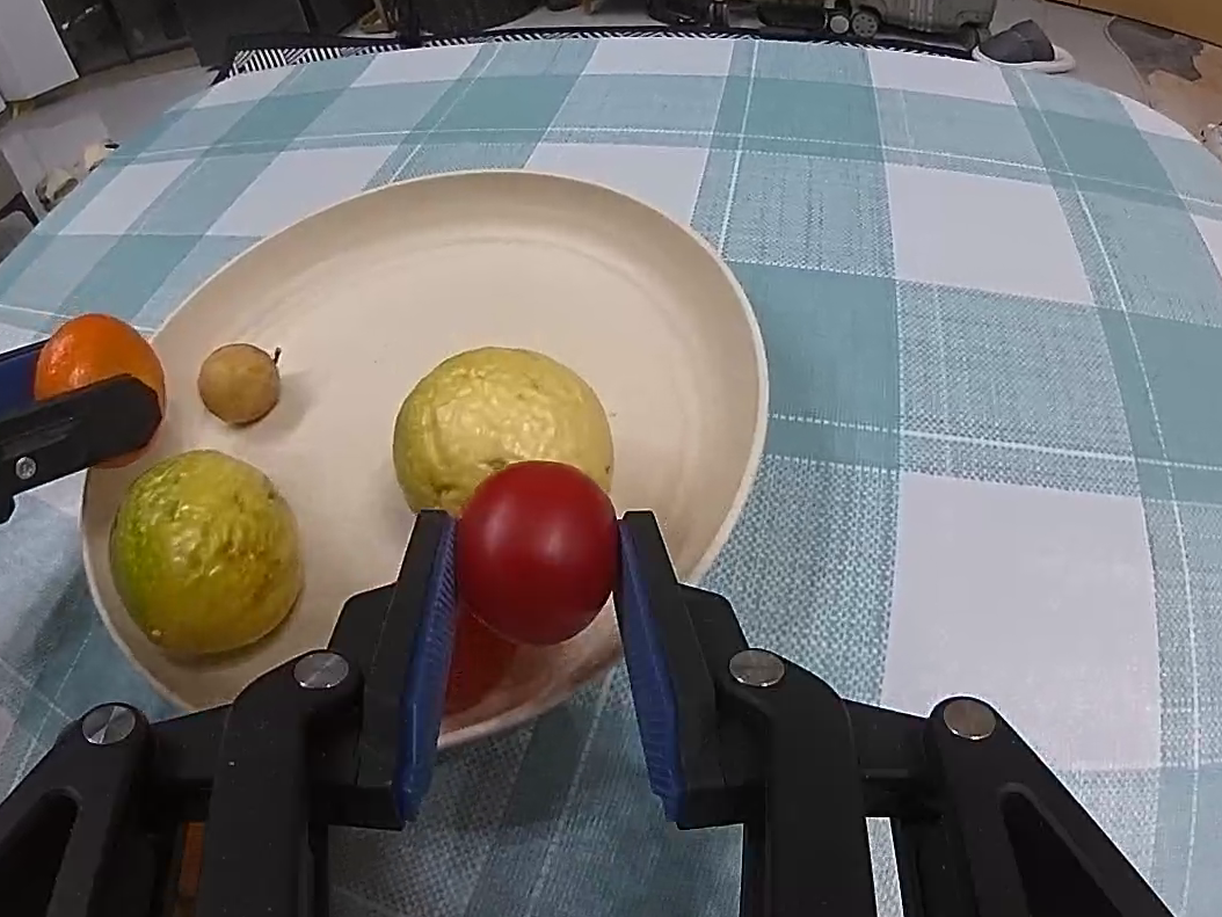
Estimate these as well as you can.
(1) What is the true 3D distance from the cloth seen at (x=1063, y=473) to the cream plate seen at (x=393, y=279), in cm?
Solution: 22.5 cm
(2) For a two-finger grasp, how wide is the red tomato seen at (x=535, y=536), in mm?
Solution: 26 mm
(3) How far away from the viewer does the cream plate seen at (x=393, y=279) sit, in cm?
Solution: 25.0 cm
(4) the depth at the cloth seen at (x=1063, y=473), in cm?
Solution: 15.3 cm
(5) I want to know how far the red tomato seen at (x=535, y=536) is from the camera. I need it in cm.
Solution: 10.9 cm
